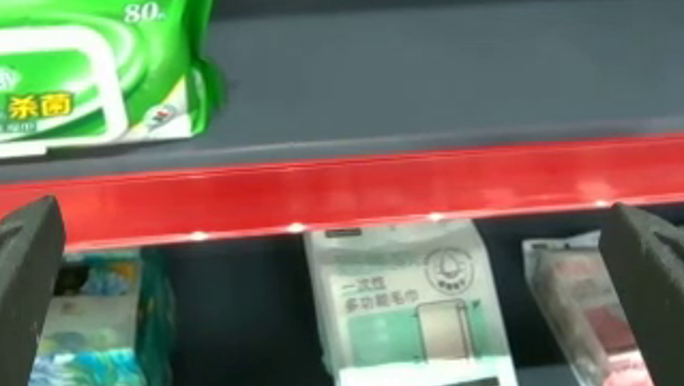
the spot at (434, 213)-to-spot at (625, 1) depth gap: 11.3 cm
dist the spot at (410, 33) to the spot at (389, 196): 13.1 cm
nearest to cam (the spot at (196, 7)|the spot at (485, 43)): The spot at (196, 7)
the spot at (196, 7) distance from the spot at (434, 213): 16.6 cm
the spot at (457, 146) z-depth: 39.0 cm
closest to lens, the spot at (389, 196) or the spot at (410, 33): The spot at (389, 196)
